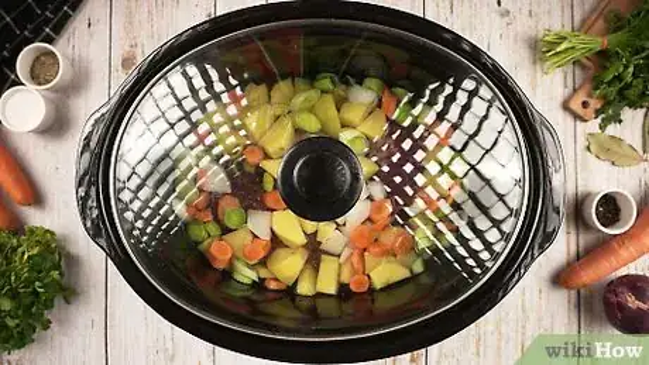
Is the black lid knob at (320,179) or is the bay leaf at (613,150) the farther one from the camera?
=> the bay leaf
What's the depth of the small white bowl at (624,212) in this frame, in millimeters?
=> 1307 millimeters
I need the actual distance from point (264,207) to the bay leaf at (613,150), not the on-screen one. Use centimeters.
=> 41.9 centimeters
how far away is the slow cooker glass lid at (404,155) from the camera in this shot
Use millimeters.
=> 1043 millimeters
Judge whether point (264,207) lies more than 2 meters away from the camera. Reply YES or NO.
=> NO
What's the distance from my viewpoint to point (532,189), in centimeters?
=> 105.0 centimeters
